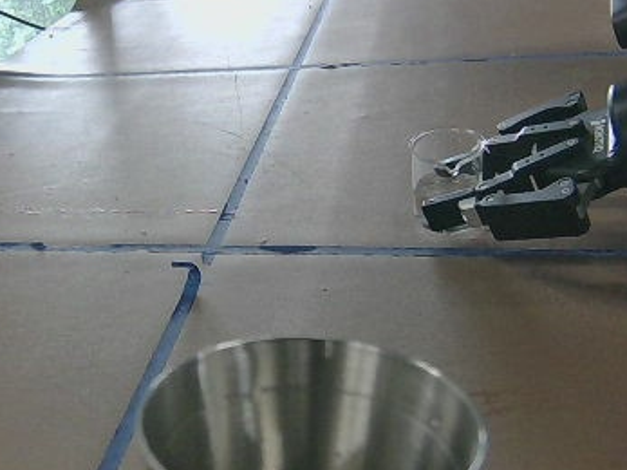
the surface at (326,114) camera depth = 80.8 cm
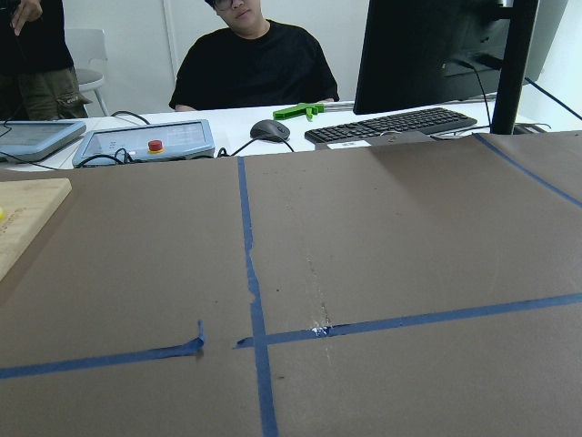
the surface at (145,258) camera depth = 42.8 cm
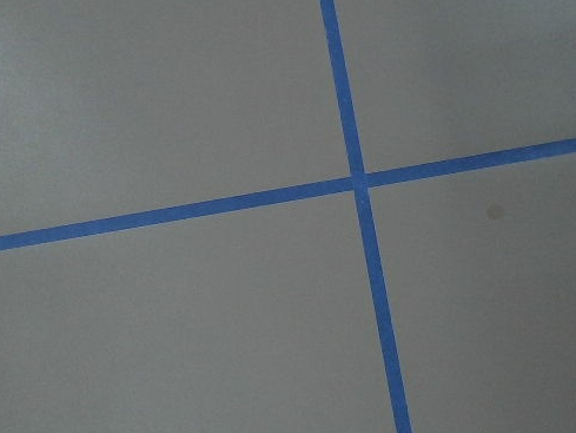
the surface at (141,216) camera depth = 38.7 cm
